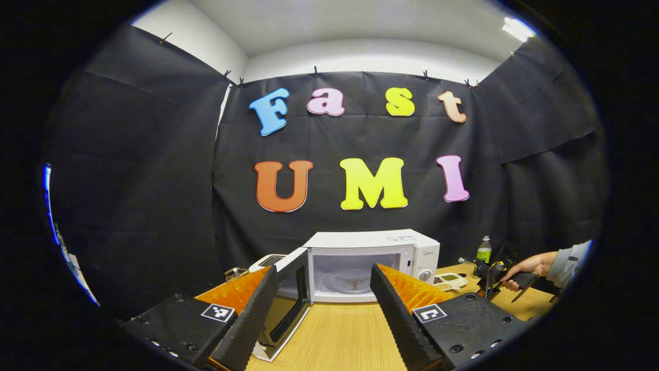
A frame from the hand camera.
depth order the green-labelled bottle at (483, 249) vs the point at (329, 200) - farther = The point at (329, 200).
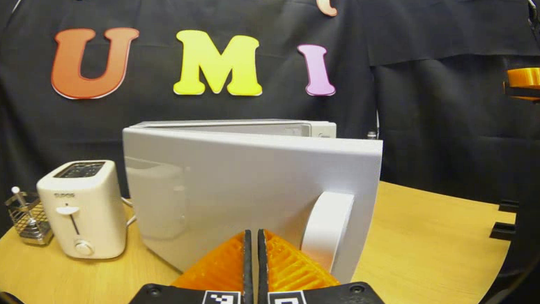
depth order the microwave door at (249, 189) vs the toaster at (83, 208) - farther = The toaster.
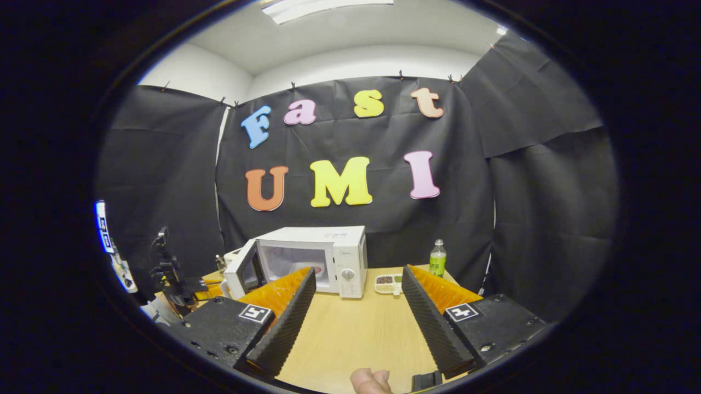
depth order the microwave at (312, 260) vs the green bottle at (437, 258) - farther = The microwave.
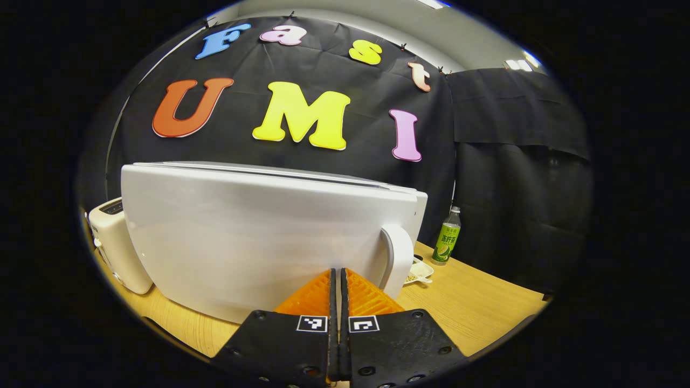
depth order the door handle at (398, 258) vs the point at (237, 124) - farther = The point at (237, 124).
